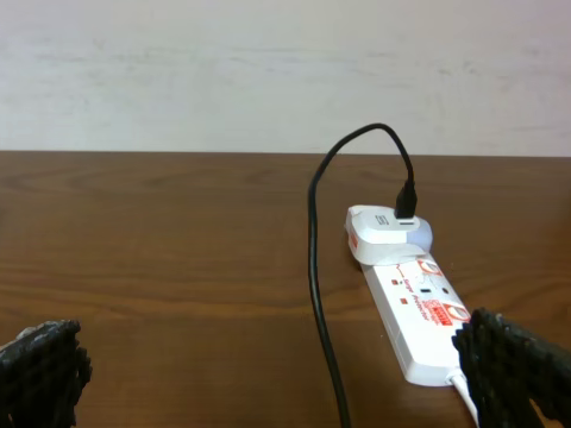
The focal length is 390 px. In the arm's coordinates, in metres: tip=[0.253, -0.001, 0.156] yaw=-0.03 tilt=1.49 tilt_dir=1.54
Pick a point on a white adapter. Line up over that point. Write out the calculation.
White adapter: at (422, 310)
Where the gripper would land: below the picture
Offset right in the picture: about 0.126 m
Offset up in the picture: about 0.157 m
Picture right, in the arm's axes = (cos(yaw), sin(yaw)) = (cos(-0.03), sin(-0.03)) = (1.000, -0.030)
Picture up, in the arm's axes = (-sin(yaw), cos(yaw)) = (0.030, 1.000)
Move = offset right * picture right + offset up * picture up = 0.126 * (1.000, -0.030) + 0.157 * (0.030, 1.000) = (0.131, 0.153) m
Target = tip + move = (0.253, -0.001) + (0.131, 0.153) = (0.384, 0.152) m
Distance to move = sqrt(0.131^2 + 0.153^2) = 0.201 m
Lined up before moving (within 0.02 m)? 0.201 >= 0.02, so no
